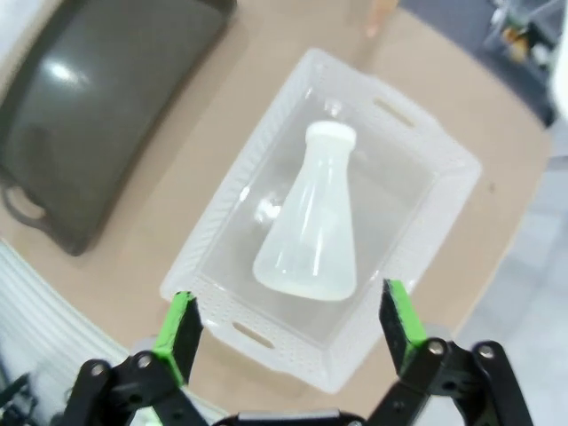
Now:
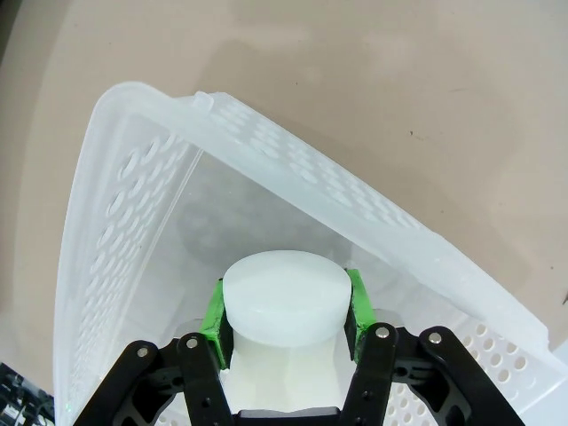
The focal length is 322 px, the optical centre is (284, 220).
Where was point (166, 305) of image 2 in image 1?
[273, 183]
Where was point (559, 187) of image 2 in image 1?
[448, 118]
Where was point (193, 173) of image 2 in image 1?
[298, 112]
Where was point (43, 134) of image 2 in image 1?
[226, 96]
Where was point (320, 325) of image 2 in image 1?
[354, 140]
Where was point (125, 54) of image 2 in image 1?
[274, 70]
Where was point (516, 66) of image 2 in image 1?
[410, 72]
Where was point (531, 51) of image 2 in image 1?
[415, 66]
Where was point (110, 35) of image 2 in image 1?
[268, 62]
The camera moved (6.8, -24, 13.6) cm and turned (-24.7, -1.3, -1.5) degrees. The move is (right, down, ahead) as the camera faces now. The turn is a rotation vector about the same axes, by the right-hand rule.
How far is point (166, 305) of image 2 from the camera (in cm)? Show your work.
Same point in image 1: (273, 183)
Lens distortion: too large to triangulate
Estimated depth ≈ 17.7 cm
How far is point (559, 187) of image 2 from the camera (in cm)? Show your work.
Same point in image 1: (448, 118)
Lens distortion: too large to triangulate
Estimated depth ≈ 12.9 cm
